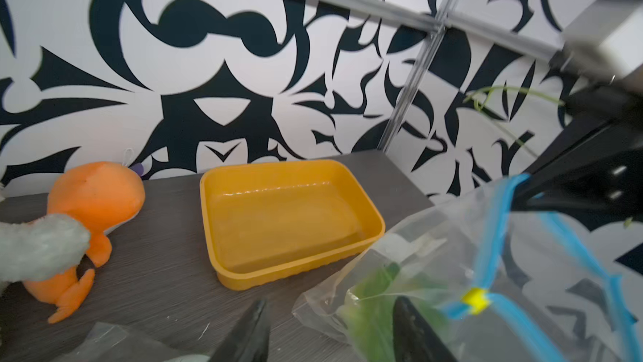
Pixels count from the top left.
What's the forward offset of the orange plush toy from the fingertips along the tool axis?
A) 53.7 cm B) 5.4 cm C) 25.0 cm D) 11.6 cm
C
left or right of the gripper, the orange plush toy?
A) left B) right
A
